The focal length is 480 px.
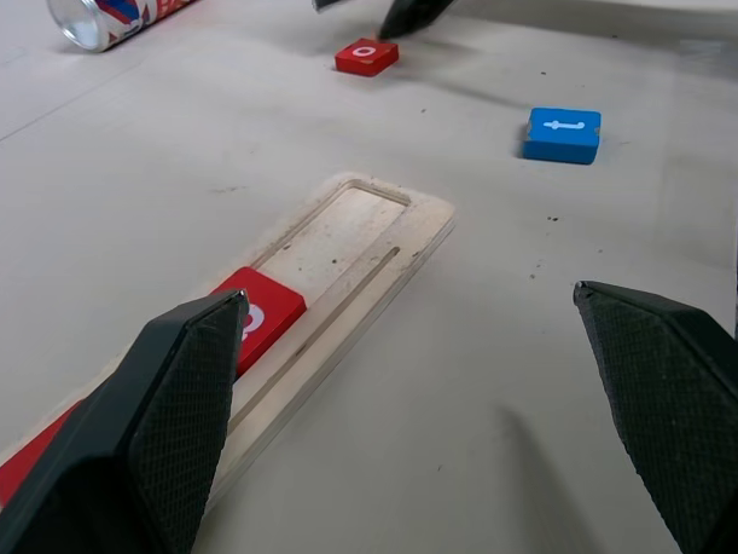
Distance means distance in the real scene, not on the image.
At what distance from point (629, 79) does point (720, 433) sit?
24.8cm

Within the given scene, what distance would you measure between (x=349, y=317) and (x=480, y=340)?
0.043m

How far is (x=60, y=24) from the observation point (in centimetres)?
36.0

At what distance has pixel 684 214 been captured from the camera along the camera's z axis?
0.178 m

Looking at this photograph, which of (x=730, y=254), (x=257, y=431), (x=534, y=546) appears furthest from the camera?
(x=730, y=254)

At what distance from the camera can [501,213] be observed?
189 mm

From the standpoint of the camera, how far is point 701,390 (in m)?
0.064

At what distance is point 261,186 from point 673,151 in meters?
0.183

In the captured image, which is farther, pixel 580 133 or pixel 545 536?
pixel 580 133

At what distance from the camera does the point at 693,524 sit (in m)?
0.065

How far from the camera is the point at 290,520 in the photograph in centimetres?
11.6

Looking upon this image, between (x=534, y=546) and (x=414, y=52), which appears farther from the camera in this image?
(x=414, y=52)

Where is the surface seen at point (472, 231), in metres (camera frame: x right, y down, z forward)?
(0.040, -0.017, 0.184)

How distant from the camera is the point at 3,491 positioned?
123mm

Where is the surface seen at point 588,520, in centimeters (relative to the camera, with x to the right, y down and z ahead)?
(5.0, 5.5, 10.8)

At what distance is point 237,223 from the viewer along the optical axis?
0.671 ft

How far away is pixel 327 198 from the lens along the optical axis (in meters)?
0.204

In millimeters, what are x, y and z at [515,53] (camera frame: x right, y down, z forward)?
(88, -135, 287)

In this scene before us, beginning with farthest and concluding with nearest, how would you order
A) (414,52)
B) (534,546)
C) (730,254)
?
(414,52) → (730,254) → (534,546)

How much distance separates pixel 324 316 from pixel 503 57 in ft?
0.703

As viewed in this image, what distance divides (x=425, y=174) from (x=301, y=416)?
0.403ft

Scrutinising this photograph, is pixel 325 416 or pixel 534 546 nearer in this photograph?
pixel 534 546

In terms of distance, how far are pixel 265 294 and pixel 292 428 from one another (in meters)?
0.048
